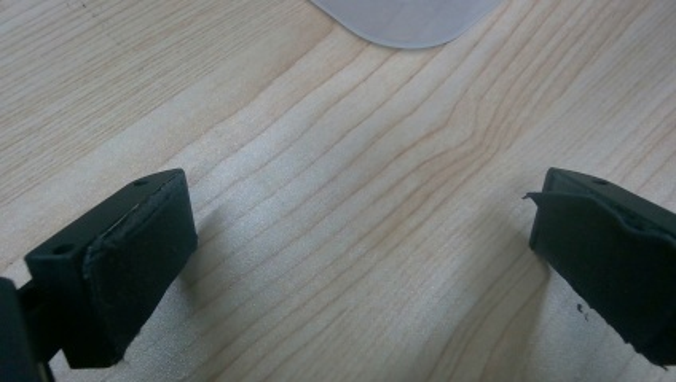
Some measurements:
Q: How do point (152, 45) and point (345, 215) compare, which is closer to the camera?
A: Point (345, 215) is closest.
Q: How do point (239, 131) and point (206, 328) compare, which is closer to the camera?
A: Point (206, 328) is closest.
Q: Tell me how far it is between point (239, 131) and point (410, 105). In cm, please.
A: Best guess: 5.8 centimeters.
Q: Depth of point (70, 81) from the viewer, in cm?
A: 12.2 centimeters.
Q: In this picture, how far from the camera is point (224, 163), in cm?
A: Roughly 11.1 centimeters.
Q: Estimate depth: point (410, 105). In cm, please.
A: Roughly 11.8 centimeters from the viewpoint.
